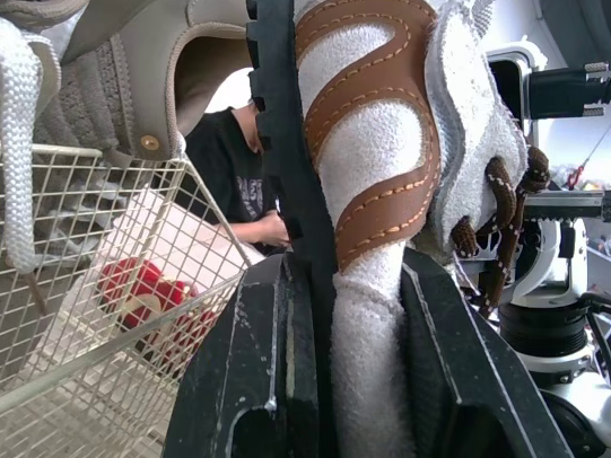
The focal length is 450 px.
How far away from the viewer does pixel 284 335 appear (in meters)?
0.066

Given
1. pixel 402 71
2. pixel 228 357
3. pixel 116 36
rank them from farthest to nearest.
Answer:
pixel 116 36
pixel 402 71
pixel 228 357

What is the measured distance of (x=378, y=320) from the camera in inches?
2.75

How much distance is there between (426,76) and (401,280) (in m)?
0.040

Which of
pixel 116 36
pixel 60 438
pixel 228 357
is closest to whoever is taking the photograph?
pixel 228 357

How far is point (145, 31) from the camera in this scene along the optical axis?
0.623 ft

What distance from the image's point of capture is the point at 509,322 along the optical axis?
302 mm

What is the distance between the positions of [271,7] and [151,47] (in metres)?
0.106

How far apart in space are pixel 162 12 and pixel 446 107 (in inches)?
6.10

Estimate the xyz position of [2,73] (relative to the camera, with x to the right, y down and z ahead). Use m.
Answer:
(-0.079, -0.041, 0.116)

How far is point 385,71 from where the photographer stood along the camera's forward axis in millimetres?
86

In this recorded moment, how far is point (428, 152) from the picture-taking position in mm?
83

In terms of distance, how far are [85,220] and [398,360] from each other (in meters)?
0.205

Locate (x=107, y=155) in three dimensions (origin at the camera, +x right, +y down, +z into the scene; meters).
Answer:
(-0.090, -0.034, 0.204)

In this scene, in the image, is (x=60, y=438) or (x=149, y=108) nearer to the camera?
(x=149, y=108)

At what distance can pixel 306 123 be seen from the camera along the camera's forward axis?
93 millimetres

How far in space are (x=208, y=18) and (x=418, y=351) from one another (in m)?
0.188

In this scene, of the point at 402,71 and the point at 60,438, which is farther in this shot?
the point at 60,438

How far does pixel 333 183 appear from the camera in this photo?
84 millimetres

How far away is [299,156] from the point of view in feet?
0.321

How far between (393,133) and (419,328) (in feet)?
0.115

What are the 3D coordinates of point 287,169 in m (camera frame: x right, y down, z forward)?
(-0.004, -0.013, 0.098)

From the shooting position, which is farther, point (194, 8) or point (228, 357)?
point (194, 8)
